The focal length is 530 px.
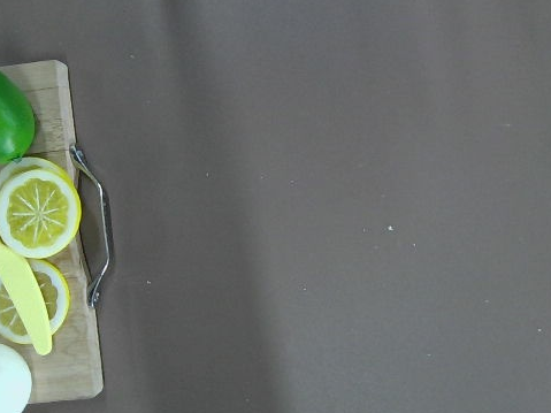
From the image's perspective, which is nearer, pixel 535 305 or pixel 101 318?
pixel 535 305

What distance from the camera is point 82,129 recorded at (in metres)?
0.39

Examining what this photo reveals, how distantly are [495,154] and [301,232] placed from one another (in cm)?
14.6

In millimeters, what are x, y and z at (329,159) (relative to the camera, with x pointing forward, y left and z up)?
(375, -38, 34)

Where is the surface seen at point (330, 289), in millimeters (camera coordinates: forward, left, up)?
(379, -39, -58)

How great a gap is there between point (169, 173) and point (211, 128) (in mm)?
44

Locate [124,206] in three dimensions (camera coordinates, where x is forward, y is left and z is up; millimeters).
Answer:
(389, 109, 0)

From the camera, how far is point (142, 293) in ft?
1.28

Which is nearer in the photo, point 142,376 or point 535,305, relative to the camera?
point 535,305

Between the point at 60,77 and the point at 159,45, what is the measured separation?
2.87 inches

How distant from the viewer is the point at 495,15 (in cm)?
36.2

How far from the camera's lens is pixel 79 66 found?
0.39 meters

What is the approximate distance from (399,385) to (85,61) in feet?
1.06

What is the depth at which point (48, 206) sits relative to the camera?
36.0 cm

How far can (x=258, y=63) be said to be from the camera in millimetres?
377

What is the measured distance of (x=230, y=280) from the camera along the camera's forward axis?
384 mm

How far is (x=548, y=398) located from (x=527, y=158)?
16.6cm

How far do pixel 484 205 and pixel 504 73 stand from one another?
94 mm

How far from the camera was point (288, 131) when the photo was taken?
1.238ft

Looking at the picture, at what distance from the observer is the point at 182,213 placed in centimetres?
38.6

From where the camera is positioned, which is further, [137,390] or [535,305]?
[137,390]
